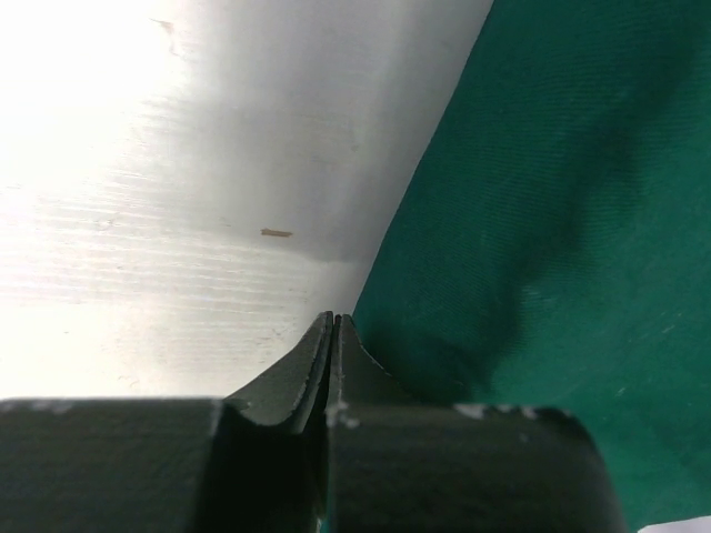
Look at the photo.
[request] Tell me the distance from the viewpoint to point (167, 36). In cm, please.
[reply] Approx. 10.1 cm
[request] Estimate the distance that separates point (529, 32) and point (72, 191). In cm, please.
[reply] Approx. 12.7 cm
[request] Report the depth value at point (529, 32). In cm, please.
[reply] Approx. 9.7 cm
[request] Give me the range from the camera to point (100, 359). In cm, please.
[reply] Approx. 17.8 cm
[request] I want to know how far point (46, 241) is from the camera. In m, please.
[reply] Approx. 0.134 m
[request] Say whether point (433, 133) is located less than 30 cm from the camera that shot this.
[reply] Yes
